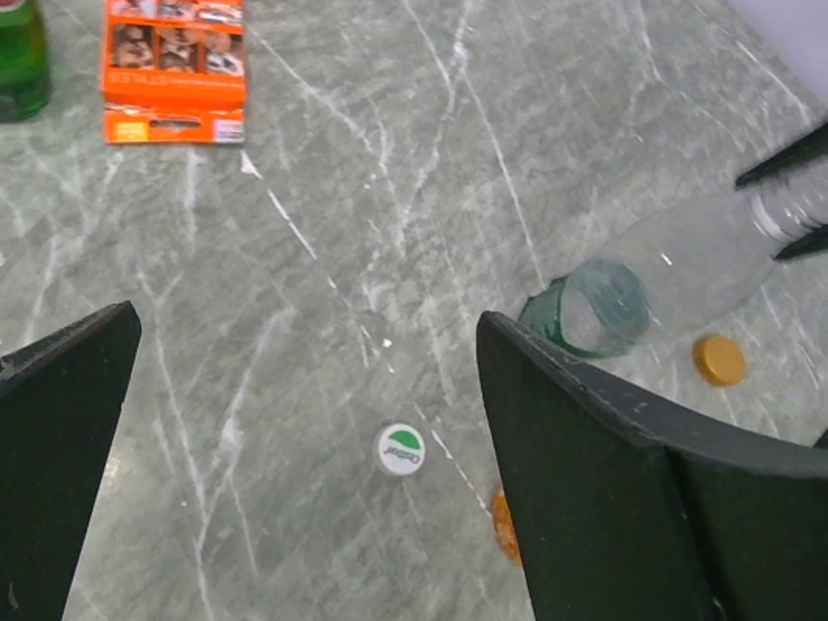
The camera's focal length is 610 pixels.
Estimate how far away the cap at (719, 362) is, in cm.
48.8
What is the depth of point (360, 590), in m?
0.36
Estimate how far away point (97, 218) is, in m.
0.40
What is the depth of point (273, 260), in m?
0.42
